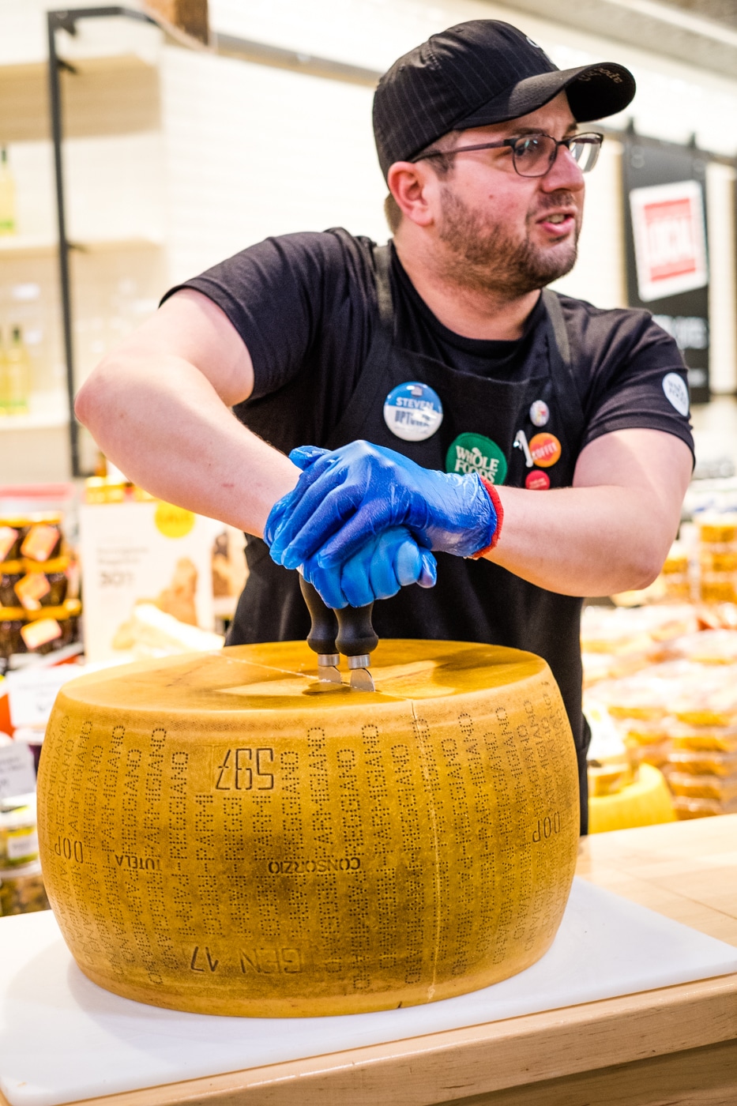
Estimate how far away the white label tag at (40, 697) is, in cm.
204.5
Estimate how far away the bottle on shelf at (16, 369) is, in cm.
365.9
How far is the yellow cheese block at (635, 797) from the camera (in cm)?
216.4
